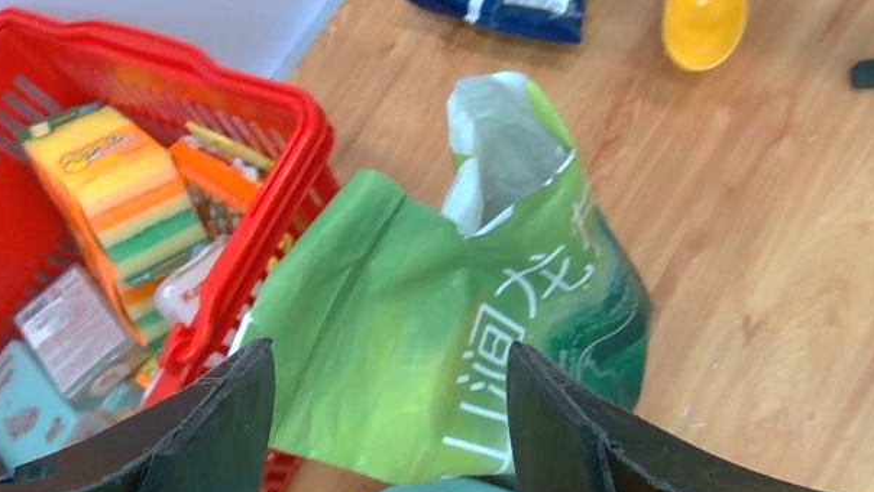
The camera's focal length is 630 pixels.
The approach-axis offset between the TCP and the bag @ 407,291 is 3.8 in.
